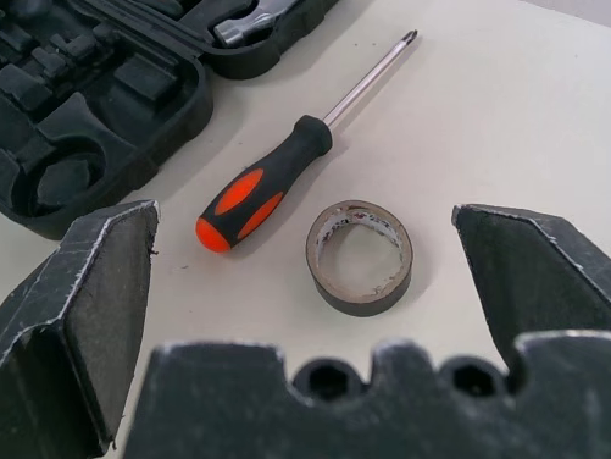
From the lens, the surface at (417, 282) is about 9 inches away.
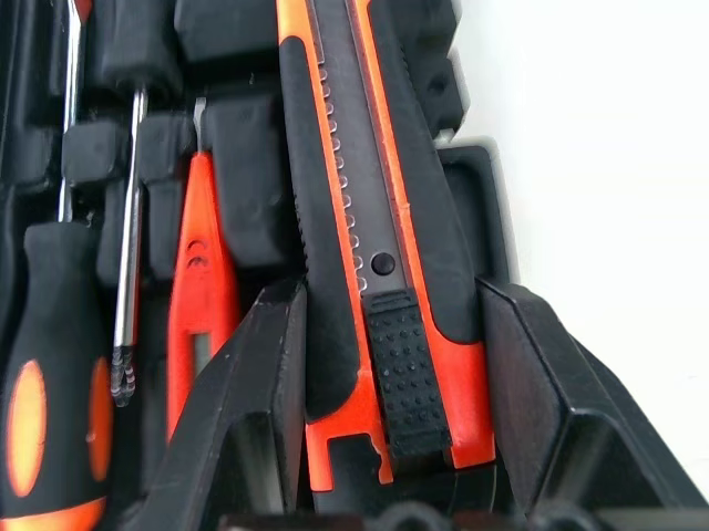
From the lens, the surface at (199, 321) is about 4 inches away.
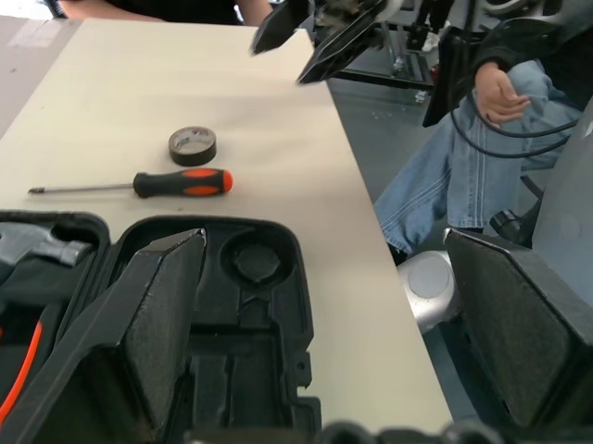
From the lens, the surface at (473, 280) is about 3 inches away.
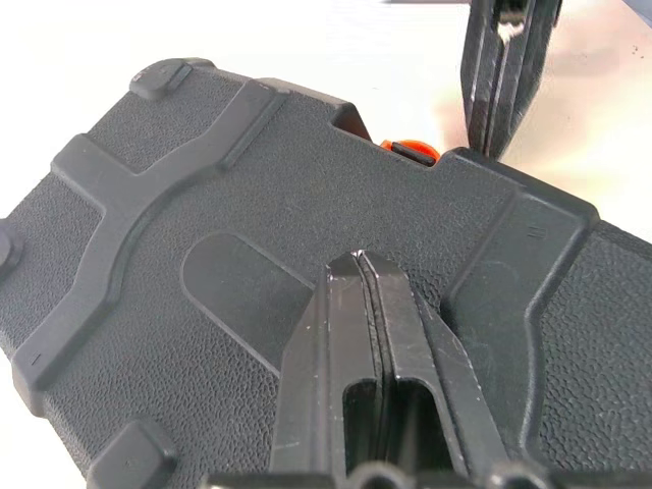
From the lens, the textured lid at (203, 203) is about 6 inches away.
